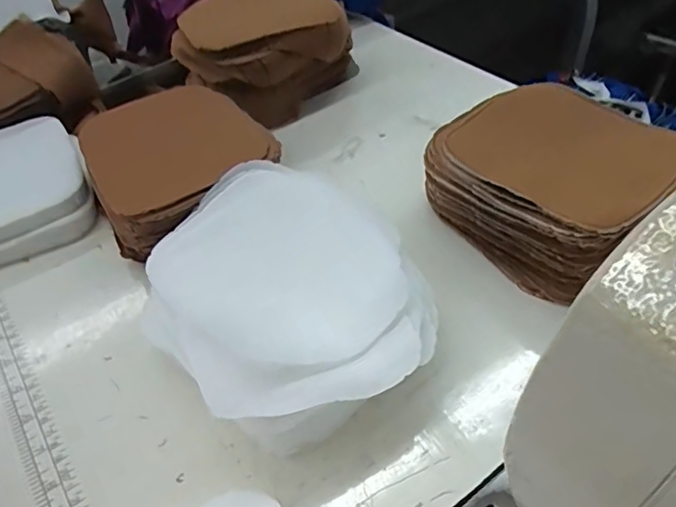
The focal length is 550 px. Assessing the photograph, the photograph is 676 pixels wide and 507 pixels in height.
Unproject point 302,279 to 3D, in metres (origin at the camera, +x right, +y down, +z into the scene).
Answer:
(-0.021, 0.015, 0.323)

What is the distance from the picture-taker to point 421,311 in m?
0.303

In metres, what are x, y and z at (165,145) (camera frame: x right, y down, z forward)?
(-0.154, -0.097, 0.488)

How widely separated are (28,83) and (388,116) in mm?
347

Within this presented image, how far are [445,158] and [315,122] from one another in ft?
0.626

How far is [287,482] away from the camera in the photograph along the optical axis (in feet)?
0.941

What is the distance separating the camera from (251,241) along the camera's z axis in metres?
0.344

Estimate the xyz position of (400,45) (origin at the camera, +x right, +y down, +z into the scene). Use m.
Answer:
(0.072, -0.240, 0.633)

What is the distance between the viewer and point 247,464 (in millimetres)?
297

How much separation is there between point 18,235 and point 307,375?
283mm

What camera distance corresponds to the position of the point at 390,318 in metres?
0.294

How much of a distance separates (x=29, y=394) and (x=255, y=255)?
16.7 cm

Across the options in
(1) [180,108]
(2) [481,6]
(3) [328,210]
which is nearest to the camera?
(3) [328,210]

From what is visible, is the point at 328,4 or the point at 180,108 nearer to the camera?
the point at 180,108

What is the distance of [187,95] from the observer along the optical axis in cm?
46.9

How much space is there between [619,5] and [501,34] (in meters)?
0.328

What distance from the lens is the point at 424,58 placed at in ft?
2.015

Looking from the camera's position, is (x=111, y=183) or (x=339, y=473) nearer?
(x=339, y=473)

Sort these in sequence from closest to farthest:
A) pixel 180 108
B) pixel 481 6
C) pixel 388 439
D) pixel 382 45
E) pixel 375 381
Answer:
pixel 375 381 < pixel 388 439 < pixel 180 108 < pixel 382 45 < pixel 481 6

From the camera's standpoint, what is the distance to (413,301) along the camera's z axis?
0.992 feet

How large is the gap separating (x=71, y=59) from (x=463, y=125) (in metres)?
0.392

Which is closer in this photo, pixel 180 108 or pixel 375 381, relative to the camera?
pixel 375 381

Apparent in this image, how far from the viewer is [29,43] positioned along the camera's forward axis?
504 millimetres
